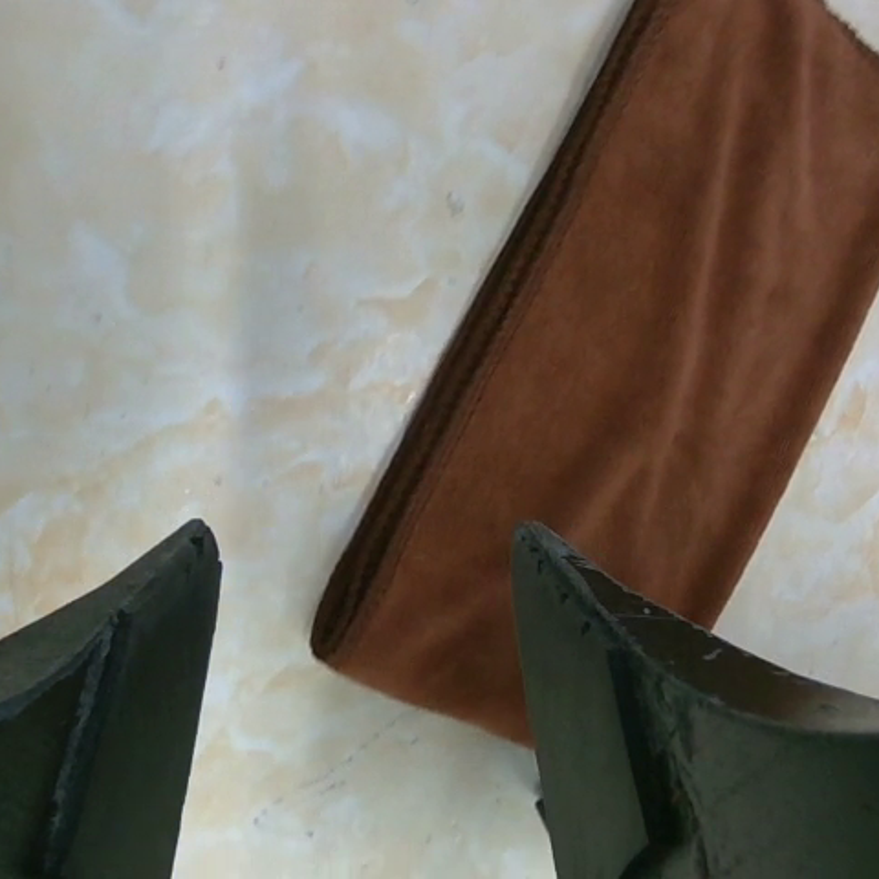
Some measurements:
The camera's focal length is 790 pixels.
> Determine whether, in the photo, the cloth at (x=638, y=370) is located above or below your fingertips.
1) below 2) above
2) above
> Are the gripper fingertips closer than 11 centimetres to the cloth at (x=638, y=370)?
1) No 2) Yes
1) No
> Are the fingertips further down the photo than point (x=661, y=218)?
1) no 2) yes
2) yes
